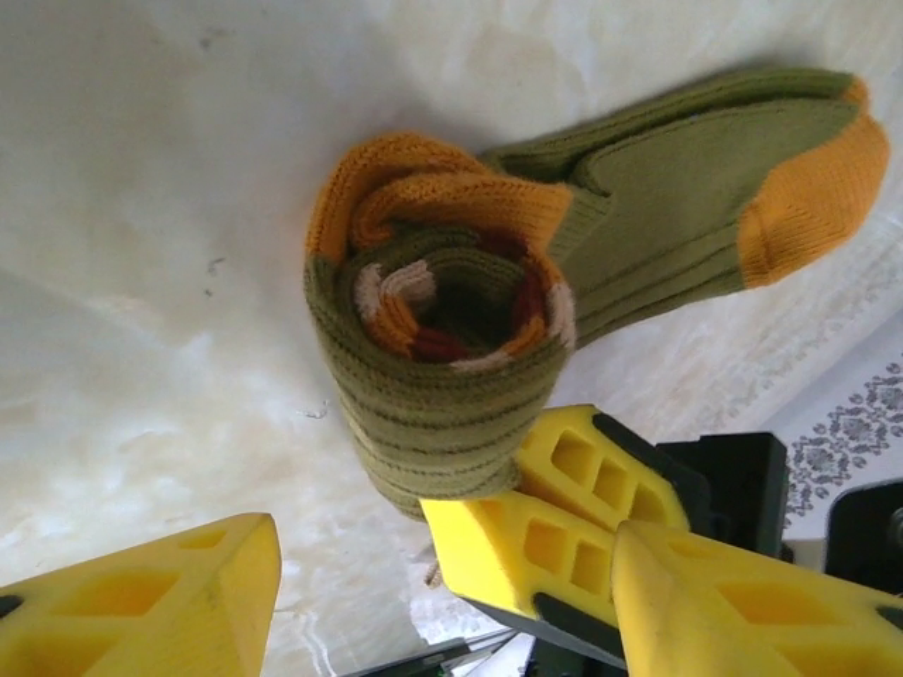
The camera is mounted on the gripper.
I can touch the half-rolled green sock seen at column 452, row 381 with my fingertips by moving 0 in to the right, 1 in up and 1 in forward.
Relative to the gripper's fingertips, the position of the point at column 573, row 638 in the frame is lower.
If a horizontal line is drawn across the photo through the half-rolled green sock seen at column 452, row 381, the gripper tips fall below it.
